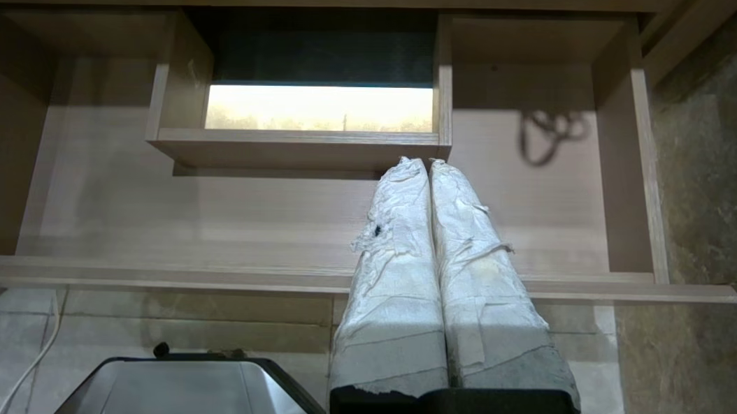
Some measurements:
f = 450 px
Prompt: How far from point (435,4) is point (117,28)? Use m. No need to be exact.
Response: 0.47 m

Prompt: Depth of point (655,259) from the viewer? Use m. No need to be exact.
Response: 0.54 m

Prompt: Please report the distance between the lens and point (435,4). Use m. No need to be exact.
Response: 0.58 m

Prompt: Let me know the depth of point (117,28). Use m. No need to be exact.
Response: 0.68 m

